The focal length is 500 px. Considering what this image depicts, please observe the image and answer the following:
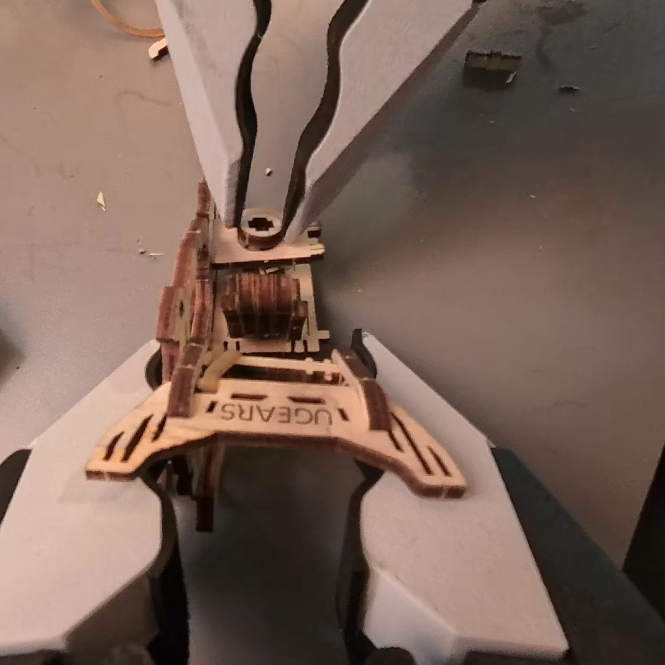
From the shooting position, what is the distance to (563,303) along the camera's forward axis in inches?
6.64

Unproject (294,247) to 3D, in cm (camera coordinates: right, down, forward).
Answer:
(-1.2, -2.3, 14.5)

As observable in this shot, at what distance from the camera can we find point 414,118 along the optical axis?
0.610ft

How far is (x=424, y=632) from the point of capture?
0.203 feet

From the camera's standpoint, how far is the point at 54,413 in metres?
0.138

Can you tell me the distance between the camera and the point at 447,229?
17.3 cm

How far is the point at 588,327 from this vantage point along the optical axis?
0.167 metres

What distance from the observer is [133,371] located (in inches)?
4.26

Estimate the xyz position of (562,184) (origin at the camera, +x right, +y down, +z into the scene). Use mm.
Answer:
(72, -46, 183)

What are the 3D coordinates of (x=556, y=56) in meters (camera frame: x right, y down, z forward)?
(0.075, -0.093, 0.201)

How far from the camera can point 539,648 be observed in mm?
61

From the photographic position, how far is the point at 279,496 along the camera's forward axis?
13.8cm
